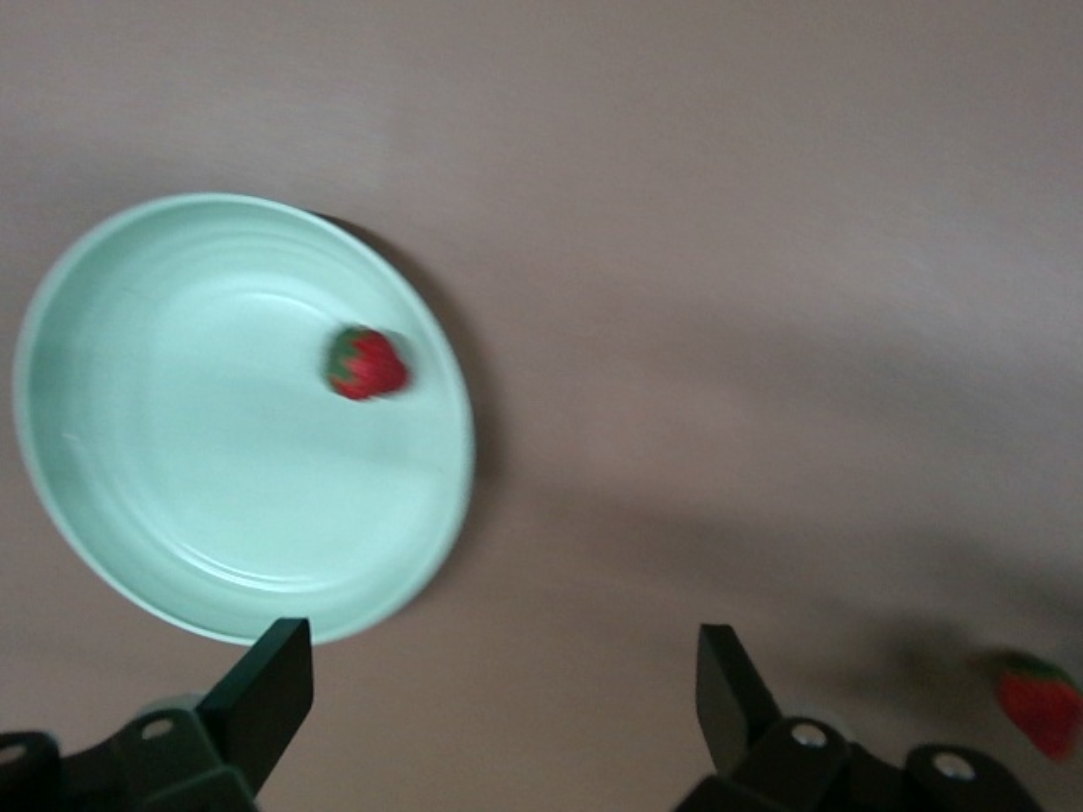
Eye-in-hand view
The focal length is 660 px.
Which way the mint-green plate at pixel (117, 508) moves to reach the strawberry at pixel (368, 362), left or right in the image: right.
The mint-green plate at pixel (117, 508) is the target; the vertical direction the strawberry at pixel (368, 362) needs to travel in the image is down.
